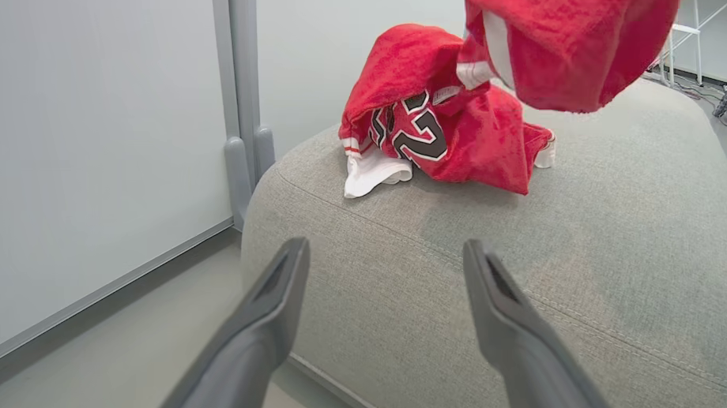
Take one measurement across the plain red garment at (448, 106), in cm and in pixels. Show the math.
Actual span: about 19.5 cm
Edges: (357, 82), (551, 134)
Span in pixels = sqrt((551 - 357)^2 + (134 - 82)^2) = 201 px
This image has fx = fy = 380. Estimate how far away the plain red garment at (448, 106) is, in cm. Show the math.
Depth = focal length * actual span / span in pixels = 380 * 19.5 / 201 = 36.9 cm
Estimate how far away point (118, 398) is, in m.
0.51
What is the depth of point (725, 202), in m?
0.42
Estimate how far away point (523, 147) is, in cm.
35.7
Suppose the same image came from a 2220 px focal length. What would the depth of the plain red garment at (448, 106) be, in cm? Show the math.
Depth = focal length * actual span / span in pixels = 2220 * 19.5 / 201 = 215.4 cm
